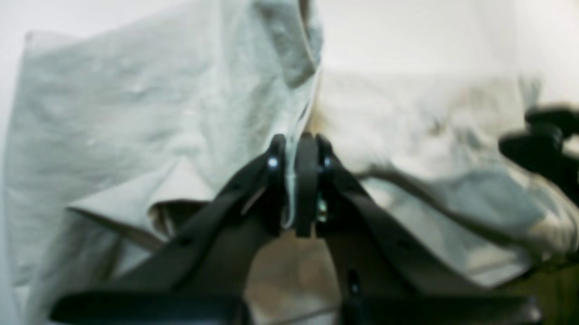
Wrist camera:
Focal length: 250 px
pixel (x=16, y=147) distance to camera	0.155 m
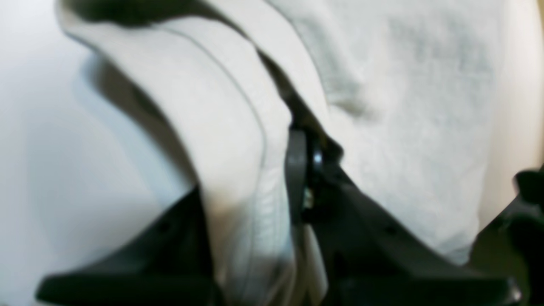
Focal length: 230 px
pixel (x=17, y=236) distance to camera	0.069 m
